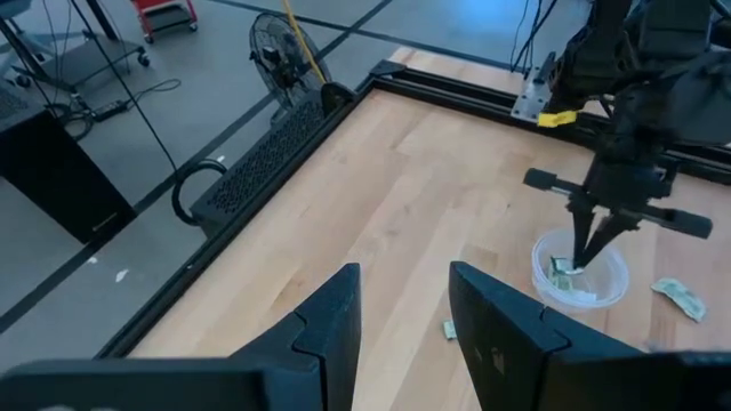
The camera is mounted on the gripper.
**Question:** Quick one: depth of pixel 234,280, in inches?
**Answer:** 19.3 inches

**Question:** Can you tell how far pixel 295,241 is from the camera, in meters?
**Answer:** 0.526 meters

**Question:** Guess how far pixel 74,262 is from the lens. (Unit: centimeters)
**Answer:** 140.9 centimeters

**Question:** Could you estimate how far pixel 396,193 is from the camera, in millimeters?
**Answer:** 582 millimeters

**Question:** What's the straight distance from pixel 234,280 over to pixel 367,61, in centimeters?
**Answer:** 212.5 centimeters

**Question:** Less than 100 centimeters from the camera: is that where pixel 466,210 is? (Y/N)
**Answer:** Y

